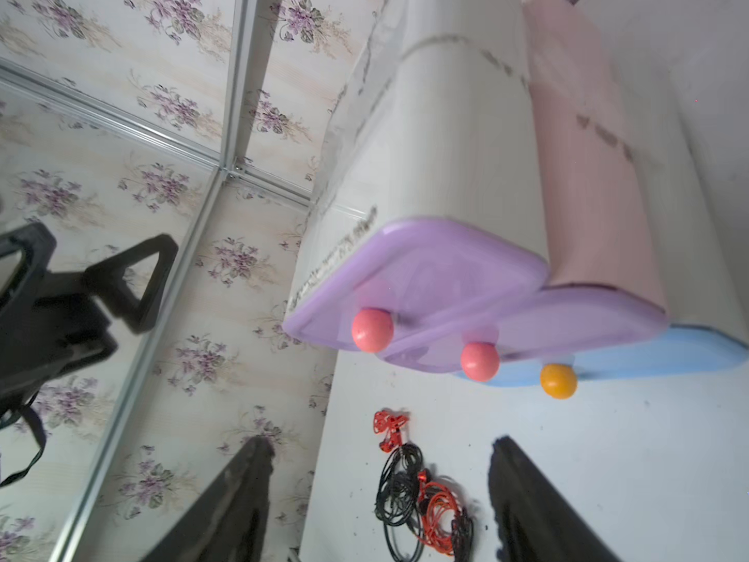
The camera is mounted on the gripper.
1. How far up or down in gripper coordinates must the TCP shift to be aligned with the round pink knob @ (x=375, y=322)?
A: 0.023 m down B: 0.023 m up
A: 0.023 m down
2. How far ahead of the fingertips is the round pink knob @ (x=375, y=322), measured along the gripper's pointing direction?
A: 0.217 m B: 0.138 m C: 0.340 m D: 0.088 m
D: 0.088 m
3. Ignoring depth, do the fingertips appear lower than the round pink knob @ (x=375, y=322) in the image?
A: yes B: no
A: yes
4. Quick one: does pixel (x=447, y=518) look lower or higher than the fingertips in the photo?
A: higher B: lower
B: lower
